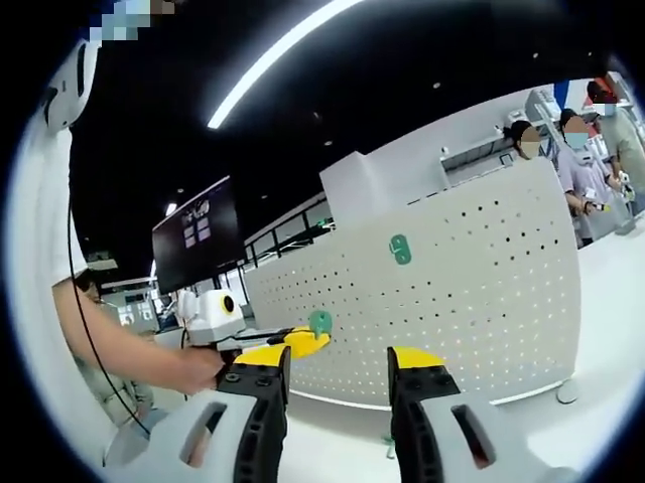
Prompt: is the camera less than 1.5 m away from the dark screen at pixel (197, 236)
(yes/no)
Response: yes

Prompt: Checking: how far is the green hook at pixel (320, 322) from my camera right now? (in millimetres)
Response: 226 mm

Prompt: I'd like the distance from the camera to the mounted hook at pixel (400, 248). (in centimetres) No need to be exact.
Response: 31 cm

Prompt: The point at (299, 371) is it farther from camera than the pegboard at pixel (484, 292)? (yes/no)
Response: yes

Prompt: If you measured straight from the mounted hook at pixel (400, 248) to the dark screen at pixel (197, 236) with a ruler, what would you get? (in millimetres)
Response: 784 mm

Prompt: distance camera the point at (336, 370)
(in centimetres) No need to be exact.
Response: 40 cm

